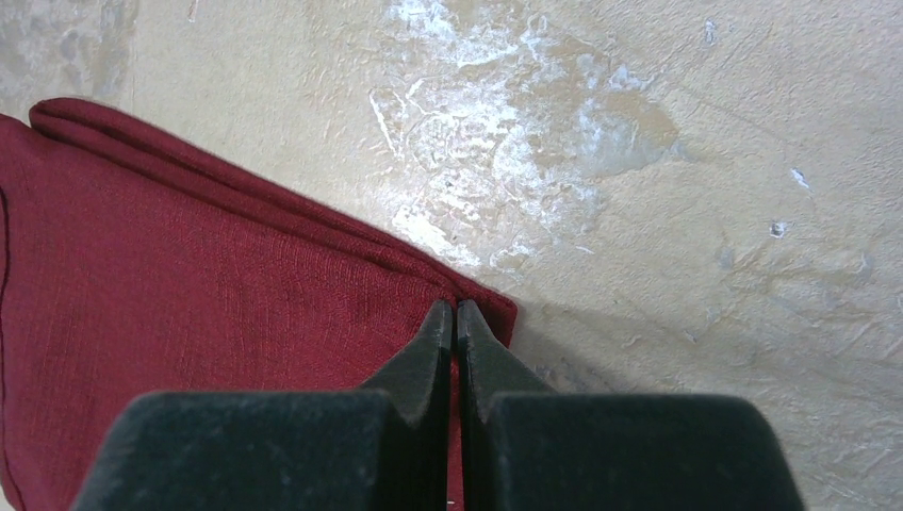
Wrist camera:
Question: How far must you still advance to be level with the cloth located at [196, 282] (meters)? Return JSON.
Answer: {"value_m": 0.035}

